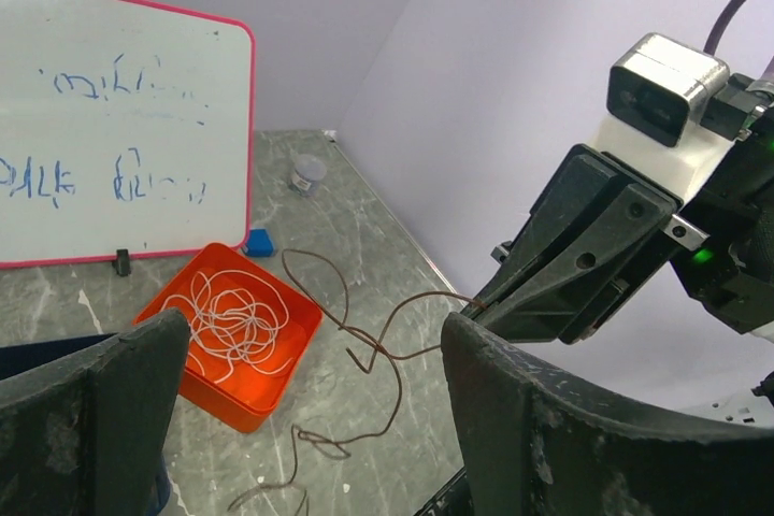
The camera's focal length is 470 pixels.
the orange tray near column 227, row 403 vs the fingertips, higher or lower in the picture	lower
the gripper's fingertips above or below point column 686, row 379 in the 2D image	above
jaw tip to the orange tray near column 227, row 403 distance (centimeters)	39.6
